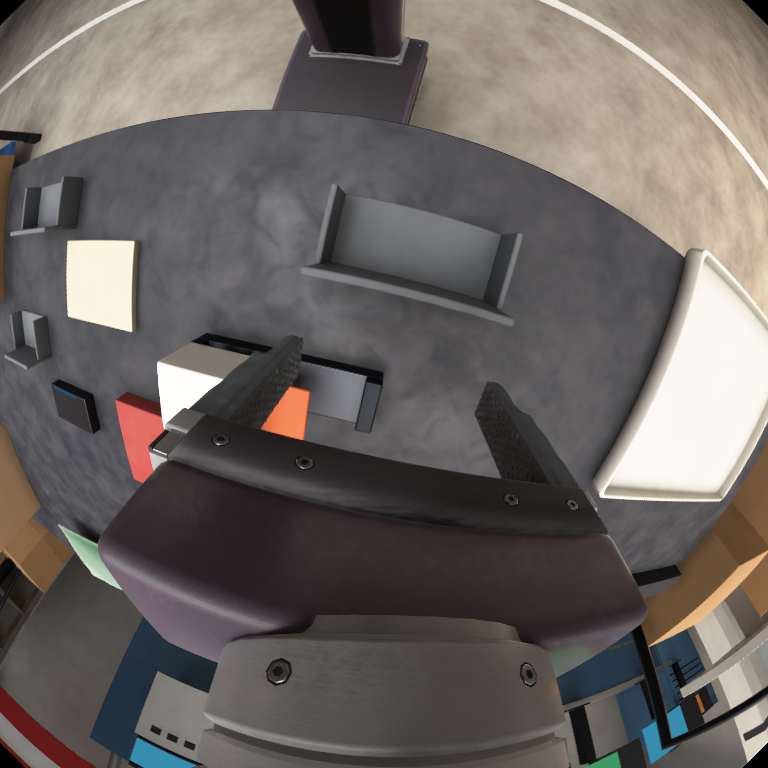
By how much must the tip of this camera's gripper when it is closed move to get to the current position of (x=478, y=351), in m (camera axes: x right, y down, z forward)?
(0.080, -0.026, 0.091)

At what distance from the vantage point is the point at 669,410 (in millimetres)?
287

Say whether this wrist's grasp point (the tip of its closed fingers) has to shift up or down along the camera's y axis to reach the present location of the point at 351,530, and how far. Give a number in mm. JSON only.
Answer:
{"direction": "down", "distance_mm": 30}

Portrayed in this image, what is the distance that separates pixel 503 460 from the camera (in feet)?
0.458

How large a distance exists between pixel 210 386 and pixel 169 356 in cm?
4.9

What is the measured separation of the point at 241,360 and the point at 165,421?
0.270 ft

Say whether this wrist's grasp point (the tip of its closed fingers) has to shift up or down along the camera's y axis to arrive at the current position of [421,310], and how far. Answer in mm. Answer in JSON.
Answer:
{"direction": "up", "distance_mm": 59}

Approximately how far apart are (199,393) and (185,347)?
5.4cm

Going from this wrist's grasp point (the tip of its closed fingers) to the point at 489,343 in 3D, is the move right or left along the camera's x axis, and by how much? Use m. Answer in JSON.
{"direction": "right", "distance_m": 0.090}

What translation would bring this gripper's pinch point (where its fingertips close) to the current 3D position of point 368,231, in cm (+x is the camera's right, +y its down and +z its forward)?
(-1.8, -11.8, 4.8)

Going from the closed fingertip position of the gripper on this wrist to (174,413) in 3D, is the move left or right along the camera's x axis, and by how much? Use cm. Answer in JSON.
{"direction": "left", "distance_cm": 16.6}

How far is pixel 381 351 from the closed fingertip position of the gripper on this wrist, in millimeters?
98

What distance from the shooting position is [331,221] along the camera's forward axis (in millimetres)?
203

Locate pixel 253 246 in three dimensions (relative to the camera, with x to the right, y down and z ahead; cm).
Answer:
(-11.5, -12.1, 24.4)

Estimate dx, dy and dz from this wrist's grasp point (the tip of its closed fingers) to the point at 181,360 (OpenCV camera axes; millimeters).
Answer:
(-155, -14, 16)

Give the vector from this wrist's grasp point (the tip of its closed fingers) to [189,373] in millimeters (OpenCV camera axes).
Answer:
(-141, -4, 7)

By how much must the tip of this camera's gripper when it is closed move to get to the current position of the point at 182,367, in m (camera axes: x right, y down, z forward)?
(-0.148, -0.008, 0.007)

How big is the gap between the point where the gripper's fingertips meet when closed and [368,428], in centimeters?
10.3

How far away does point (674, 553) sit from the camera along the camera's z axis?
44.1cm

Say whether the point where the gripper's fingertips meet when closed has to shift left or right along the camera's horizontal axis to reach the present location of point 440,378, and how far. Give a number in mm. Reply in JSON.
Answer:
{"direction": "right", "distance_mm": 47}
